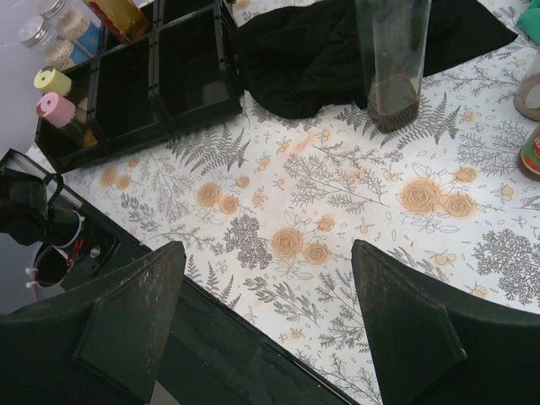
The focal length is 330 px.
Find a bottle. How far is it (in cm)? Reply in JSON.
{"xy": [392, 25], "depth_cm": 28.9}
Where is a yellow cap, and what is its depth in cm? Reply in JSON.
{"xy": [49, 79], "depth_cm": 54.7}
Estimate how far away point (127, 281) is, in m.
0.09
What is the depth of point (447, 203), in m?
0.38
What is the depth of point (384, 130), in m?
0.43
